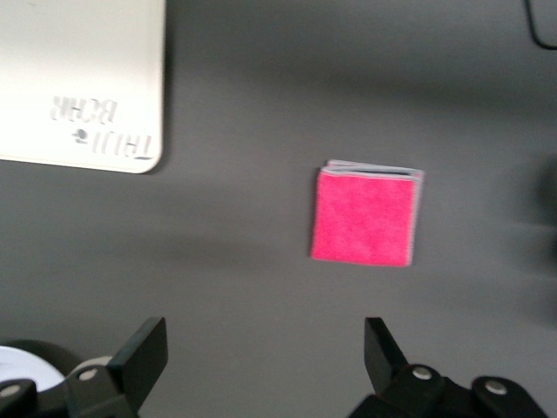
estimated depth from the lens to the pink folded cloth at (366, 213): 405mm.
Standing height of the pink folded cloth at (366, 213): 16mm.
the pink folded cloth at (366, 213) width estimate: 119mm.
